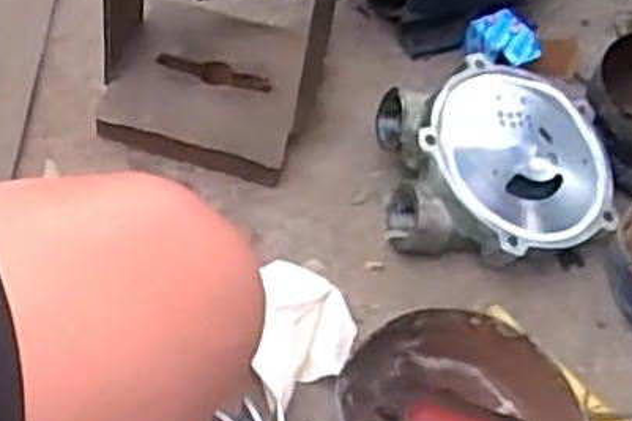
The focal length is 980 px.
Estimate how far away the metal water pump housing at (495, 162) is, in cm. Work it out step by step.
Edges: (379, 146), (605, 146)
True size ≈ 22.2 cm
Size in the image = 605 - 379 = 226 px
Depth = focal length * true size / size in the image = 980 * 22.2 / 226 = 96.3 cm
